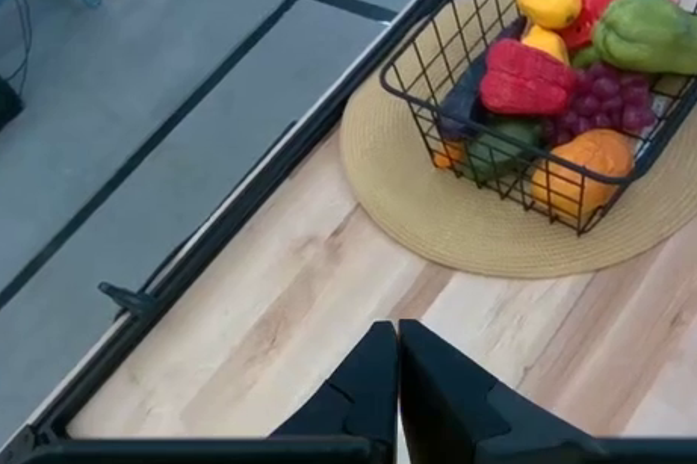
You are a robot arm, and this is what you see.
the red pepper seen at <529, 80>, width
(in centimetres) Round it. The red pepper seen at <529, 80>: about 7 cm.
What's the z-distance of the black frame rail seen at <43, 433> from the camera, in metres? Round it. That's 0.47 m.
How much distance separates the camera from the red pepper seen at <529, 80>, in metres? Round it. Approximately 0.41 m.
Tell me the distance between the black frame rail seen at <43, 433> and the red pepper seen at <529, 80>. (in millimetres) roughly 551 mm
